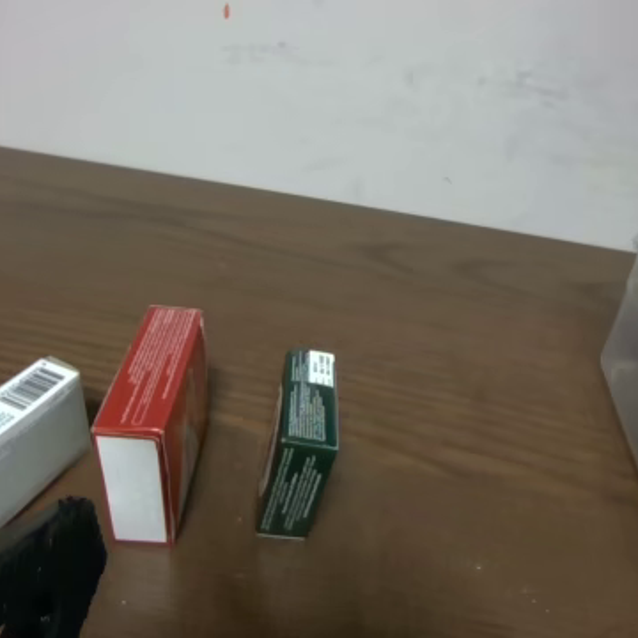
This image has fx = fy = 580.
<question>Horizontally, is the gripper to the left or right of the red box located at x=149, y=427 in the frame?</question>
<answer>right</answer>
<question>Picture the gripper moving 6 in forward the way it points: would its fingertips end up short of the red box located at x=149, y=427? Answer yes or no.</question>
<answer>no</answer>
